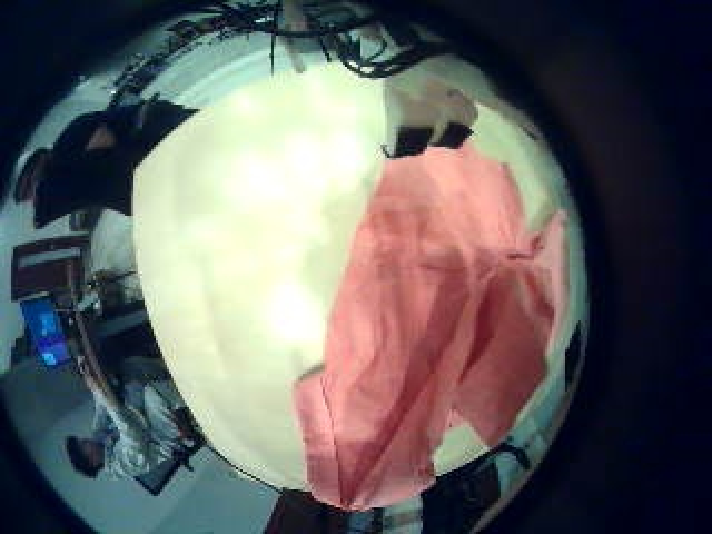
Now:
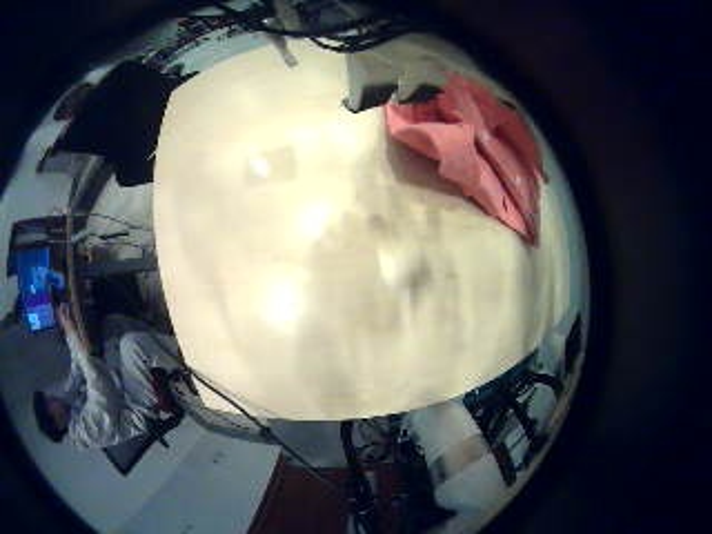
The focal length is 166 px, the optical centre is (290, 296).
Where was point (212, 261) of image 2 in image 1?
[239, 431]
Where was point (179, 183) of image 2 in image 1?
[186, 363]
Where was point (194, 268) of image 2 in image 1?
[224, 428]
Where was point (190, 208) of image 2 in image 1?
[207, 392]
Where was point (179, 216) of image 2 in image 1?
[198, 392]
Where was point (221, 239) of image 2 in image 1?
[244, 424]
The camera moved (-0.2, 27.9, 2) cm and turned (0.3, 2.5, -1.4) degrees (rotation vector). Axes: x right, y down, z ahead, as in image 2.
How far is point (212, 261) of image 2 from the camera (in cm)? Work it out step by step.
Match in image 1: (239, 431)
Lens distortion: too large to triangulate
Estimated depth ≈ 20.4 cm
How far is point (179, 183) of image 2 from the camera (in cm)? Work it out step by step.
Match in image 1: (186, 363)
Lens distortion: too large to triangulate
Estimated depth ≈ 19.6 cm
